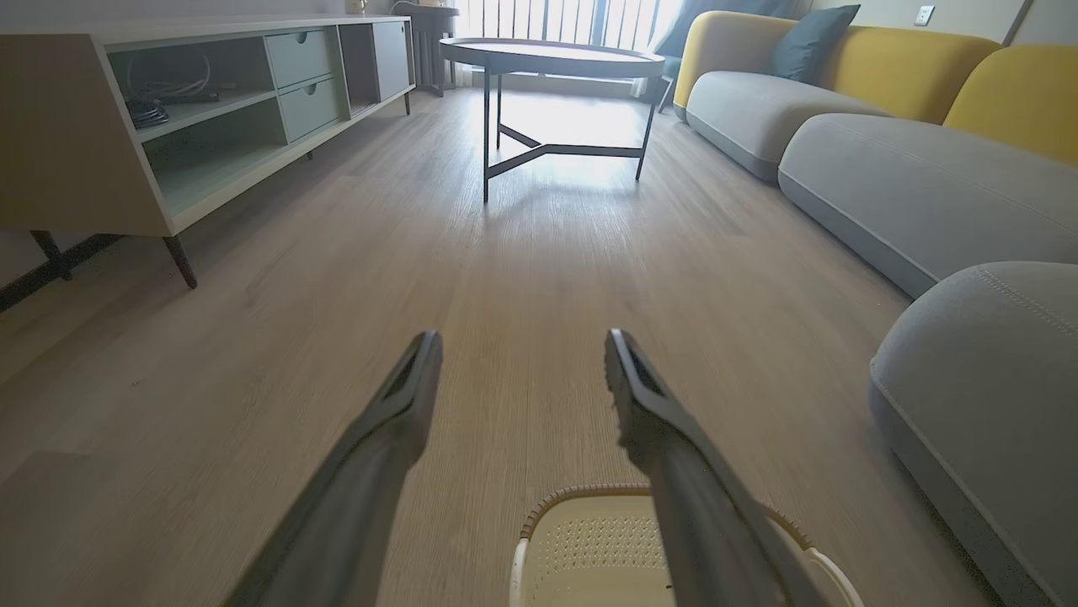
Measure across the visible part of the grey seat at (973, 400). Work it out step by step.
Physical span: about 37.3 cm
Opposite edges: (973, 267), (973, 557)
Apparent span = 557 - 267 = 290 px
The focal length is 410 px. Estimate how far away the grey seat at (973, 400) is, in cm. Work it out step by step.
Distance = focal length * physical span / apparent span = 410 * 37.3 / 290 = 52.7 cm
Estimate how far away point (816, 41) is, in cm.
204.1
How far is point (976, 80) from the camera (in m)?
1.34
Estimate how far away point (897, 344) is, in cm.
60.8
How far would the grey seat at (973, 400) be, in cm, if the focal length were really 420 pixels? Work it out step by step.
Distance = focal length * physical span / apparent span = 420 * 37.3 / 290 = 54.0 cm
